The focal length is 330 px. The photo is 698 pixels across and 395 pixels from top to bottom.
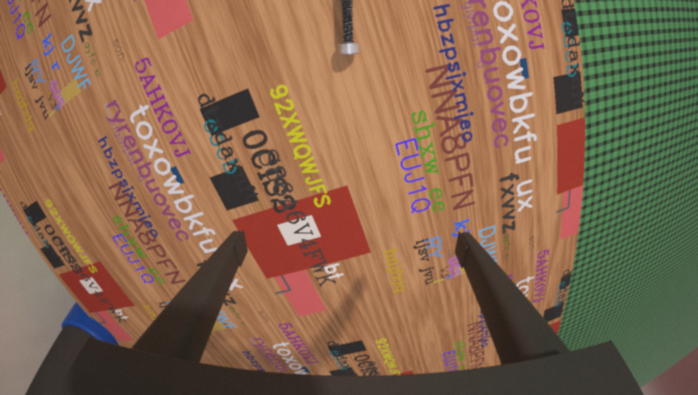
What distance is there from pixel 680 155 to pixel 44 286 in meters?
2.193

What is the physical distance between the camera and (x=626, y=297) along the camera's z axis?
4.811ft

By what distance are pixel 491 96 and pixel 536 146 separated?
0.059 metres

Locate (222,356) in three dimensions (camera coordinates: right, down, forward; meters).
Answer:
(-0.149, 0.188, 0.337)

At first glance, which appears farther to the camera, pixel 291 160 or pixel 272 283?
pixel 272 283

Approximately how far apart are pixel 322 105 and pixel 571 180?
21.9 centimetres

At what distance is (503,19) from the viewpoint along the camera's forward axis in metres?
0.180

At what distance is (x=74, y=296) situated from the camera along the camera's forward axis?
0.961ft

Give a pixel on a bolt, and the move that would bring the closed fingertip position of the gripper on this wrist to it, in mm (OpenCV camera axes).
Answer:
(347, 30), offset (-2, -121, 13)

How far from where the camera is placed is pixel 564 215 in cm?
25.8

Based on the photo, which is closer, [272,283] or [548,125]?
[548,125]

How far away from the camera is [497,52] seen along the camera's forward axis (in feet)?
0.628

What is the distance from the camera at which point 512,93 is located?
8.08 inches

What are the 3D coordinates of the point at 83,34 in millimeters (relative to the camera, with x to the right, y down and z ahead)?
(-196, -120, 166)

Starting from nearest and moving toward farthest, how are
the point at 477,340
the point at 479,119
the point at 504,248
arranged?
1. the point at 479,119
2. the point at 504,248
3. the point at 477,340

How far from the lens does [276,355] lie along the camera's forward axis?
33.4 cm

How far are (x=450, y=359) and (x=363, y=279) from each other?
18.3 centimetres

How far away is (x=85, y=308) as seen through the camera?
0.992 feet
